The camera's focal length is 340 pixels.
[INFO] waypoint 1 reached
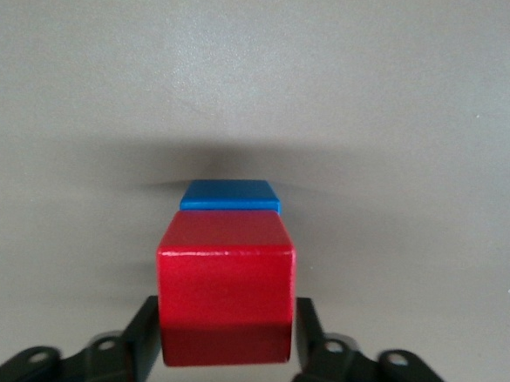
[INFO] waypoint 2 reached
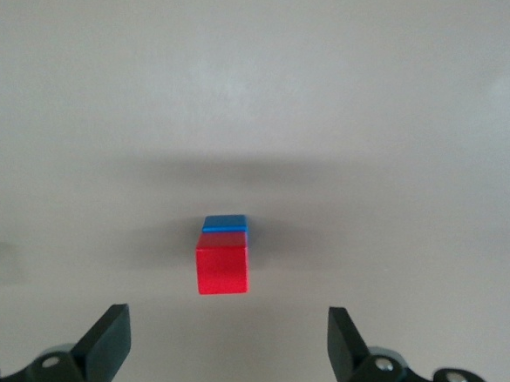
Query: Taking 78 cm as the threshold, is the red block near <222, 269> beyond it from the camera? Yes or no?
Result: No.
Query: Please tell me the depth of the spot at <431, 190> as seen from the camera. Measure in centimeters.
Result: Roughly 42.1 cm from the viewpoint.
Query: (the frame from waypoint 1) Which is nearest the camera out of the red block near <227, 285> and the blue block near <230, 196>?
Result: The red block sits closer.
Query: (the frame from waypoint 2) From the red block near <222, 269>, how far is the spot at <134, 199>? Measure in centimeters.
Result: roughly 15.2 cm
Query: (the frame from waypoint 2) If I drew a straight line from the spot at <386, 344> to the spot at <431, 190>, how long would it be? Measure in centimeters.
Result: They're about 21.9 cm apart.
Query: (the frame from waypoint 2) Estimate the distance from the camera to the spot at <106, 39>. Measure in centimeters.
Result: Somewhere near 36.8 cm.
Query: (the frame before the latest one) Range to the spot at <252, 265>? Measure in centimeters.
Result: 12.1 cm.
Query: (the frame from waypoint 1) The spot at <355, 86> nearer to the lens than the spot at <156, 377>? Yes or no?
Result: Yes.
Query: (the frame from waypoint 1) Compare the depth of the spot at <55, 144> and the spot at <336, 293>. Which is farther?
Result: The more distant is the spot at <336, 293>.
